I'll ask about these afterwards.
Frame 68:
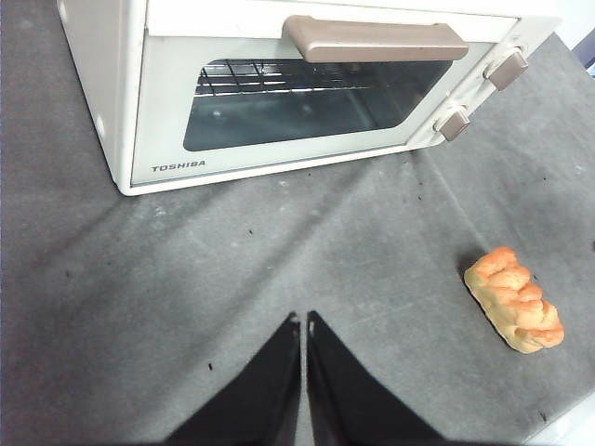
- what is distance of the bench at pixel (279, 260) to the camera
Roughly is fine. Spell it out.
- Thirty-seven centimetres.
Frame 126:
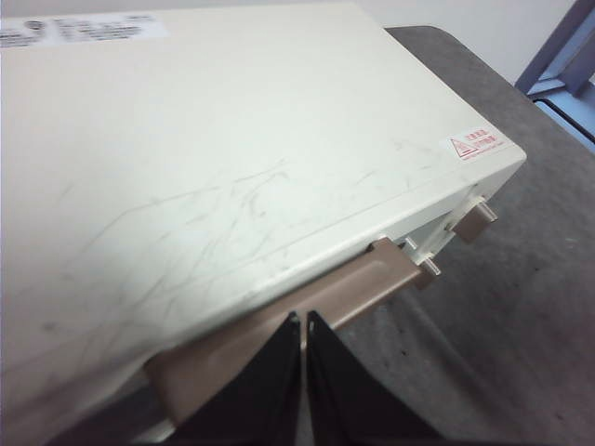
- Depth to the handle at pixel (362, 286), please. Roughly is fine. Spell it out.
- Twenty centimetres.
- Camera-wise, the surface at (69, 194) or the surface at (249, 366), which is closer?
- The surface at (249, 366).
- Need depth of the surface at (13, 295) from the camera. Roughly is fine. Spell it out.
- Fourteen centimetres.
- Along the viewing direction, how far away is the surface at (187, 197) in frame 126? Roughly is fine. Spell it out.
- Nineteen centimetres.
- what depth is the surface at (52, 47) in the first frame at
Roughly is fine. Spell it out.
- Forty centimetres.
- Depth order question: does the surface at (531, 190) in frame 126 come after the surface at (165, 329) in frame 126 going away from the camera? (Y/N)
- Y.
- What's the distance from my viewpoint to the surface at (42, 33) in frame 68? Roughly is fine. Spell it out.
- Forty centimetres.
